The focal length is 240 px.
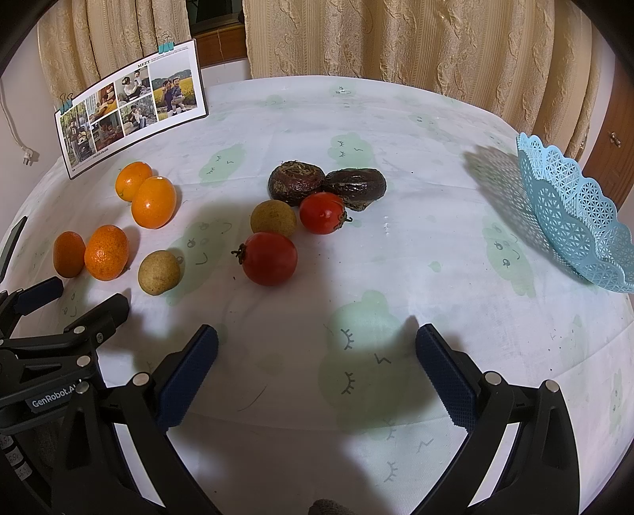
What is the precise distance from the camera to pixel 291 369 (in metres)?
0.10

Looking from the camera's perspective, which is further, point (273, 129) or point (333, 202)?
point (273, 129)

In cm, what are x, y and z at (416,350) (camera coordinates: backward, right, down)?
(-10.6, 5.0, 4.5)

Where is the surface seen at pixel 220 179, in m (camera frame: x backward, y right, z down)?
(-0.193, -0.081, -0.070)

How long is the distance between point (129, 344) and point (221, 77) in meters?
0.77

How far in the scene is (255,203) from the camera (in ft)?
0.56

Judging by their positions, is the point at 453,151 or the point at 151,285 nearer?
the point at 151,285

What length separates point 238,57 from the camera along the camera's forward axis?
501 mm

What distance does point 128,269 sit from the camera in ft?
0.45

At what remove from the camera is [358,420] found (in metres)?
0.09

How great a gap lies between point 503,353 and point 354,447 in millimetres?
95

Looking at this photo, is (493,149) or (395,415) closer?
(395,415)

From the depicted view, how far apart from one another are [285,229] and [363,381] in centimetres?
9.0

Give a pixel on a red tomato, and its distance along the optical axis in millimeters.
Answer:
[270, 258], 117 millimeters

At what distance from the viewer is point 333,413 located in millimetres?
91

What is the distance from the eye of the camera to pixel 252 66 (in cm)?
45.2

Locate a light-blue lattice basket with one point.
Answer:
[575,214]

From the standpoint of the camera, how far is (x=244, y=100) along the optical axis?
1.091 feet

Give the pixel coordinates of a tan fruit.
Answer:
(274, 218)
